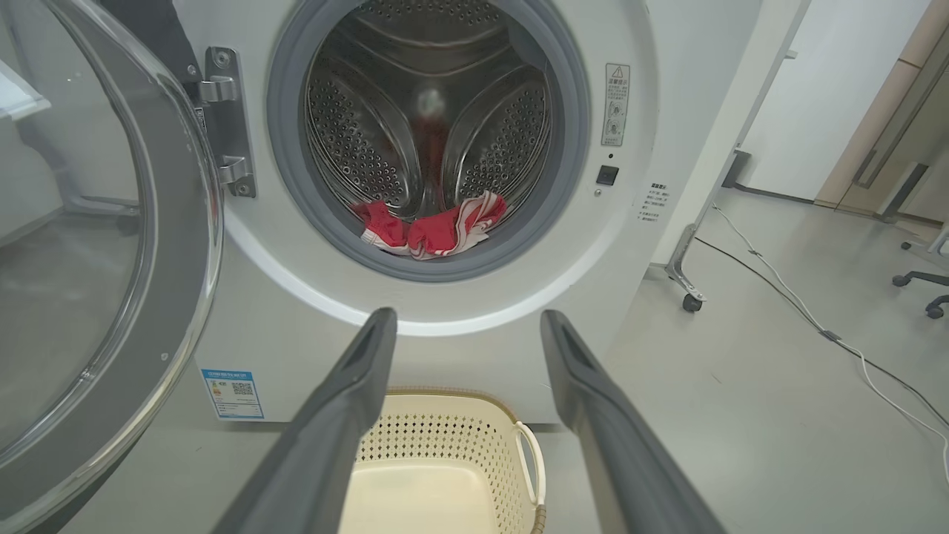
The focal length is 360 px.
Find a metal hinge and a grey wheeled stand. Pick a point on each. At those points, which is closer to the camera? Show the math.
Metal hinge: pixel (222, 112), depth ≈ 32.6 cm
Grey wheeled stand: pixel (693, 299), depth ≈ 110.6 cm
Compare the depths: 32.6 < 110.6
Answer: metal hinge
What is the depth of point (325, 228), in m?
0.402
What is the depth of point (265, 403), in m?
0.508
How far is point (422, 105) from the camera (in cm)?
66.8
